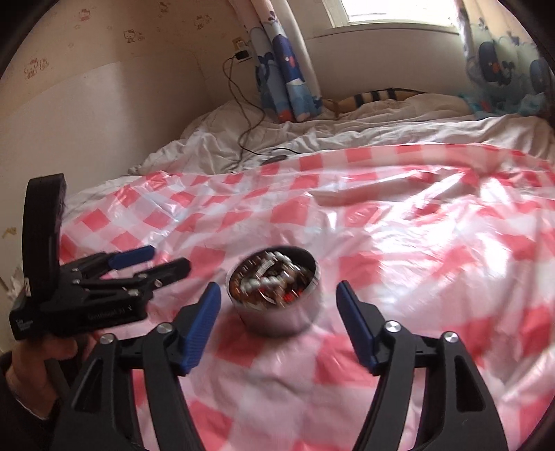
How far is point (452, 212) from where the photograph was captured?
0.809 feet

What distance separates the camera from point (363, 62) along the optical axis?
2.153ft

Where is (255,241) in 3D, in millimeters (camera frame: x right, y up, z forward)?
(-35, -14, 318)

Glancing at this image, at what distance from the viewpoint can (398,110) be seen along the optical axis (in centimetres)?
56.3

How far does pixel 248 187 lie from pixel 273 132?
0.330 meters

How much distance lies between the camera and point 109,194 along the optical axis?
40.8 centimetres

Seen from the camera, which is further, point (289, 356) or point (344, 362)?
point (289, 356)

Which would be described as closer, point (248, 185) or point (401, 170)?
point (401, 170)

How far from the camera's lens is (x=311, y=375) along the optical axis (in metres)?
0.151

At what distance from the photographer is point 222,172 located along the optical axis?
0.695m

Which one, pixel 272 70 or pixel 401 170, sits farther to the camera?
pixel 272 70

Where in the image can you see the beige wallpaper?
[132, 35]

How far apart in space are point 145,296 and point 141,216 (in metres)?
0.395

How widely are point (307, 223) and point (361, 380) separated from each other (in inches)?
9.09

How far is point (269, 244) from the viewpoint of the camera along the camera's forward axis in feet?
1.024

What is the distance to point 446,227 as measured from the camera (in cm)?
22.8

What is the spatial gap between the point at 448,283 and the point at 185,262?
9.81 inches

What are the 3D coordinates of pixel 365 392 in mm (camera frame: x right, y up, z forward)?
(69, -128, 125)
